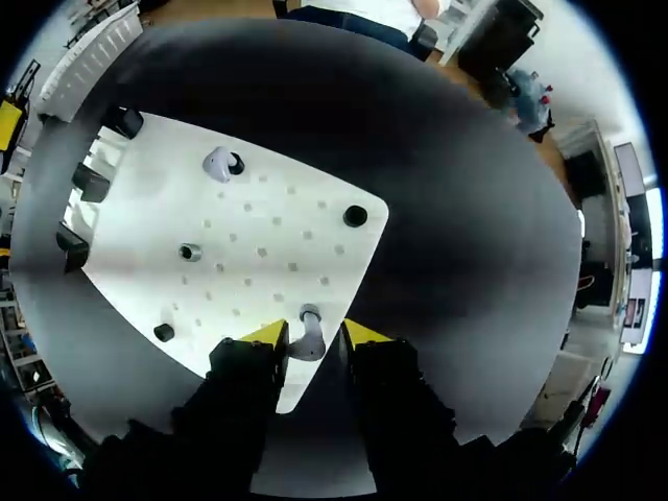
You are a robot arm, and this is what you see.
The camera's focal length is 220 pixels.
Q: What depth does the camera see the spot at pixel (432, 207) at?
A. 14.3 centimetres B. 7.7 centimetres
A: A
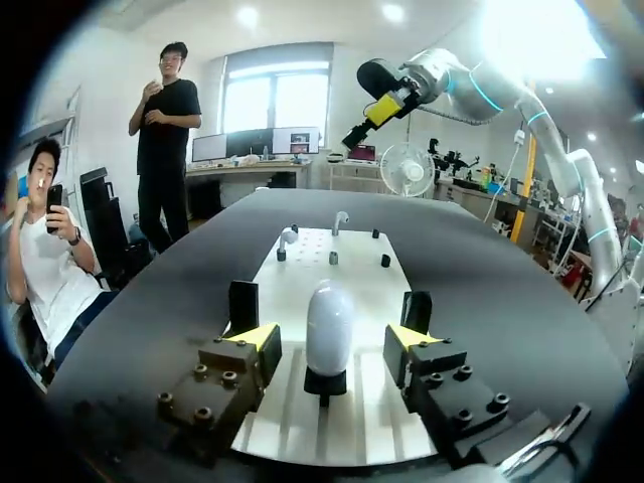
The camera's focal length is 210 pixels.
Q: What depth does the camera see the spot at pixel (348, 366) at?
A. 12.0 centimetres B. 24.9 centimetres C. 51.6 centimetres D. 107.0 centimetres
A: A
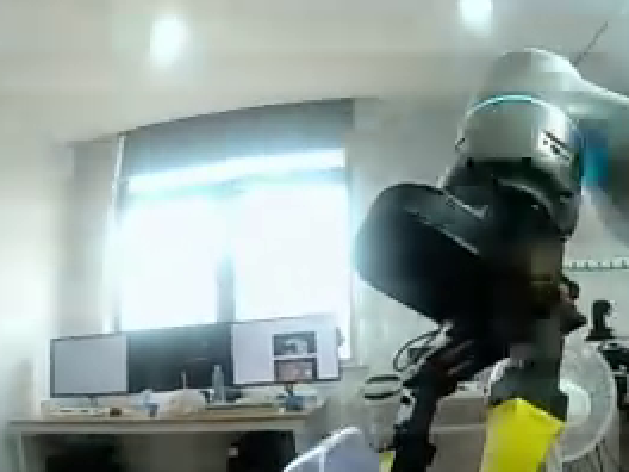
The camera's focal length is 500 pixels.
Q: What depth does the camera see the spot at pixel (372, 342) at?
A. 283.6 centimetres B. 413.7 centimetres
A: A
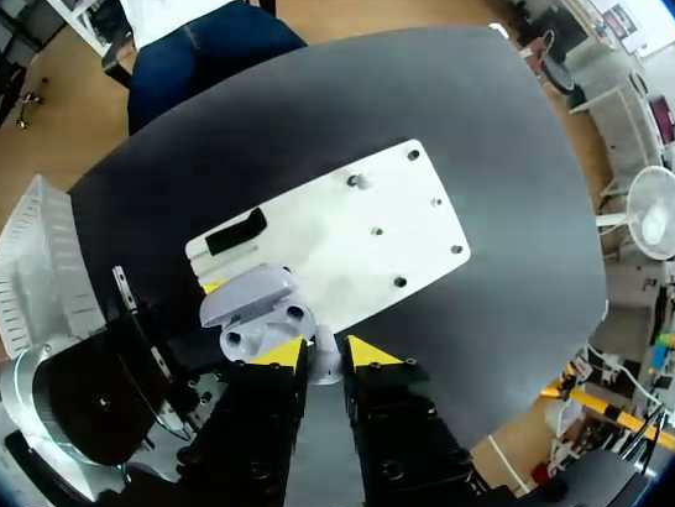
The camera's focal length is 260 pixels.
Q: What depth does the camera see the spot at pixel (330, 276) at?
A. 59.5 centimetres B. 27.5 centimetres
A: B
